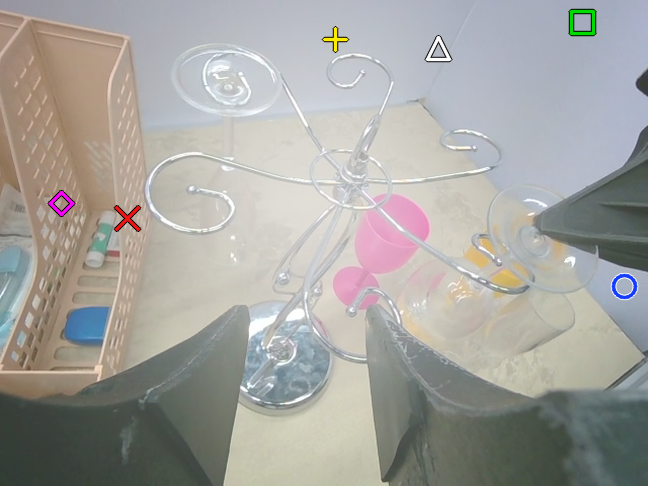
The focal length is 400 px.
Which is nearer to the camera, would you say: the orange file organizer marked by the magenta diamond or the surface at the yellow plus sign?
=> The orange file organizer marked by the magenta diamond
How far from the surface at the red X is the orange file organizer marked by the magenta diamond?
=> 89 mm
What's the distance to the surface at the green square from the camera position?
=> 679 mm
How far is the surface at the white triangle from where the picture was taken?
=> 899 mm
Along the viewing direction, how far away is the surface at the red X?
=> 423 mm
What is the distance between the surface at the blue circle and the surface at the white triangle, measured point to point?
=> 630 mm
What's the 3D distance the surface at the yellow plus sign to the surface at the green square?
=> 436 mm
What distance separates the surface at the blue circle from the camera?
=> 711 mm
